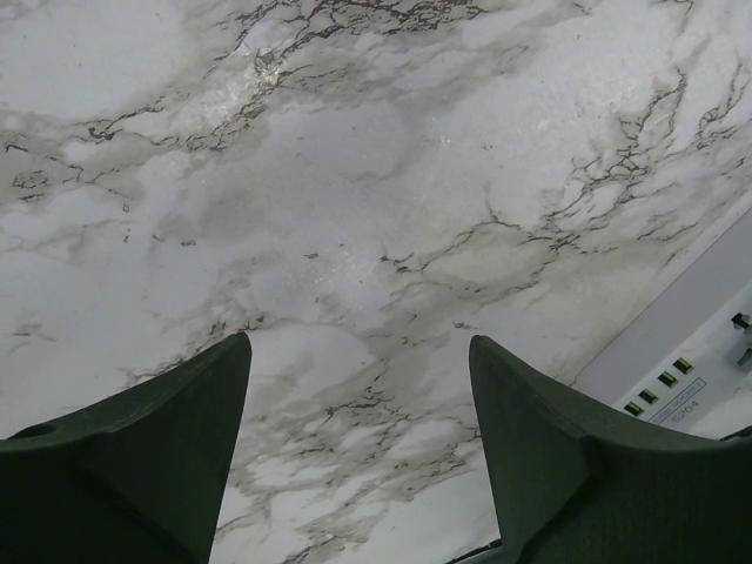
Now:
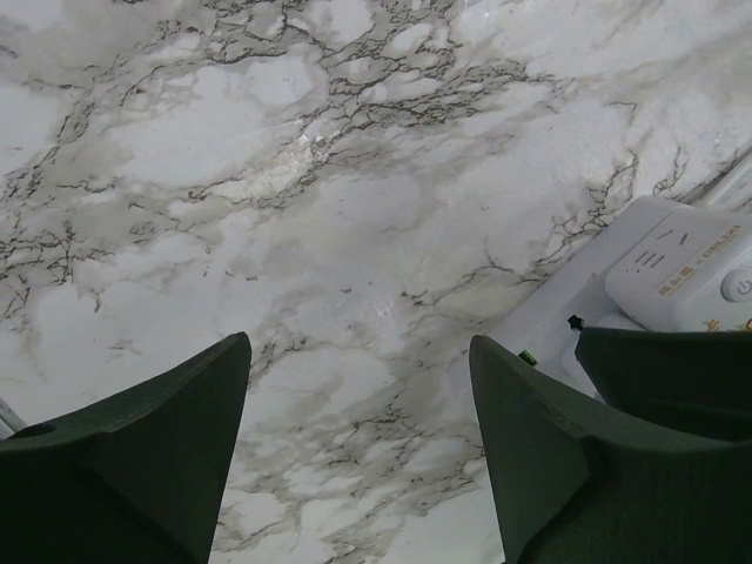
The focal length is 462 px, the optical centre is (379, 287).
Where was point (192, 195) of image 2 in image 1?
[94, 133]
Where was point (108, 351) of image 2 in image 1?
[11, 339]
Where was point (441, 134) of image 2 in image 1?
[432, 45]
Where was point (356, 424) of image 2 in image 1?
[330, 410]
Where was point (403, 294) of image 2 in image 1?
[383, 258]
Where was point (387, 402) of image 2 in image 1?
[366, 385]
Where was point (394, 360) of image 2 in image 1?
[373, 337]
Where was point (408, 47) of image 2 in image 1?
out of view
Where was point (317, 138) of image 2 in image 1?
[263, 49]
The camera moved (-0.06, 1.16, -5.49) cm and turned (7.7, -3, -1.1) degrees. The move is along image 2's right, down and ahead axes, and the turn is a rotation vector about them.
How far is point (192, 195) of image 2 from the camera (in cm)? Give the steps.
In image 1: (94, 133)
Lens distortion: small
Corrected for the turn = (94, 133) rotated by (-7.7, 3, 1.1) degrees = (138, 198)
Disparity in x = 138 - 192 = -54 px
Pixels from centre = 138 - 379 = -241 px
Depth = (focal length * move right - pixels from centre * move ahead) / disparity = (462 * (-0.06) - (-241) * (-5.49)) / (-54) = (-27.72 - 1323.09) / (-54) = -1350.81 / (-54) = 25.0 cm
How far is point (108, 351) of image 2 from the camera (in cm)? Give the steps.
In image 1: (11, 339)
Lens distortion: small
Corrected for the turn = (11, 339) rotated by (-7.7, 3, 1.1) degrees = (40, 393)
Disparity in x = 40 - 108 = -68 px
Pixels from centre = 40 - 379 = -339 px
Depth = (focal length * move right - pixels from centre * move ahead) / disparity = (462 * (-0.06) - (-339) * (-5.49)) / (-68) = (-27.72 - 1861.11) / (-68) = -1888.83 / (-68) = 27.8 cm
